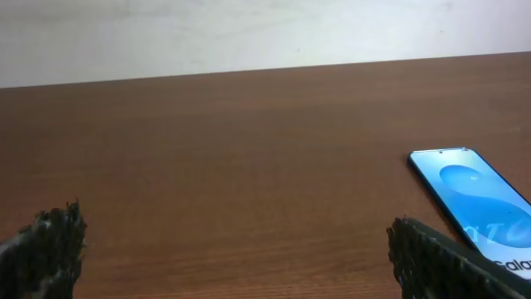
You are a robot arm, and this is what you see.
Operator: What is the depth gap between the gripper fingertips and the phone, along the approach direction only?
A) 0.095m
B) 0.063m
C) 0.143m
Robot: C
Operator: distance left right from fingers to the phone?
A) right 0.226m
B) left 0.226m
Robot: A
